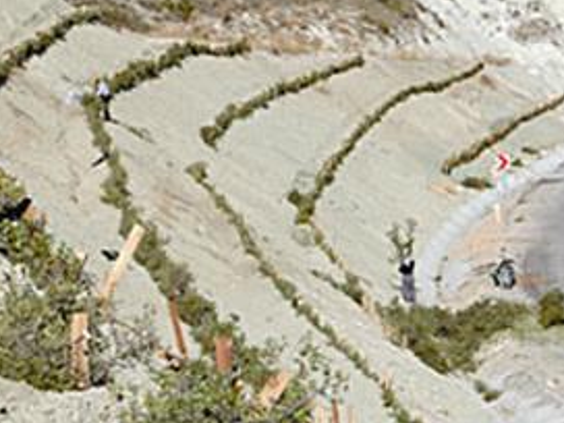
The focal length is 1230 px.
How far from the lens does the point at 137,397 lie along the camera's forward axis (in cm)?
802

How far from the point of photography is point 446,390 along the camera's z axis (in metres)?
20.3

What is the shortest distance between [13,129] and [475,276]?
1306 cm

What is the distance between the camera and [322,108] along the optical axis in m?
41.8

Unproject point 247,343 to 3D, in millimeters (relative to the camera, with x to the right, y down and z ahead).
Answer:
(-478, 1835, 17140)

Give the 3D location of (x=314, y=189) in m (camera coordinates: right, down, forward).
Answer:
(0.85, -0.58, 32.92)

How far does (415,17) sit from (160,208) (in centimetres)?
3656

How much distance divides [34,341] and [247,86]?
107ft

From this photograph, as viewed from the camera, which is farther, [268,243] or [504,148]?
[504,148]

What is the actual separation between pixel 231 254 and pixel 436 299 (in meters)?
9.38

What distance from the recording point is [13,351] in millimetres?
7860

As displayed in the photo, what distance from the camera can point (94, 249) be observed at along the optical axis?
16479mm

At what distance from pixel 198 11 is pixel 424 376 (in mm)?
28518

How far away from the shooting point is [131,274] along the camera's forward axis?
15469 millimetres

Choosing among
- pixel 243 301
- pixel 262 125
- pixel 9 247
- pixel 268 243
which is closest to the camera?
pixel 9 247

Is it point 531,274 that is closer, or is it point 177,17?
point 531,274

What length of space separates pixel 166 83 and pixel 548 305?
14212mm

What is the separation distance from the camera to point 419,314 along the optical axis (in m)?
26.4

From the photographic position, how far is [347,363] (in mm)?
17664

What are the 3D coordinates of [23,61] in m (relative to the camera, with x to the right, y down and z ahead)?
(-6.34, -3.69, 30.19)

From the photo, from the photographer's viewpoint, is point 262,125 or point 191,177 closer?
point 191,177

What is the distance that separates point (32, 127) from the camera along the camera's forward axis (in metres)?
24.9

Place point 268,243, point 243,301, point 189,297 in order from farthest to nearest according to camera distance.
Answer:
point 268,243
point 243,301
point 189,297
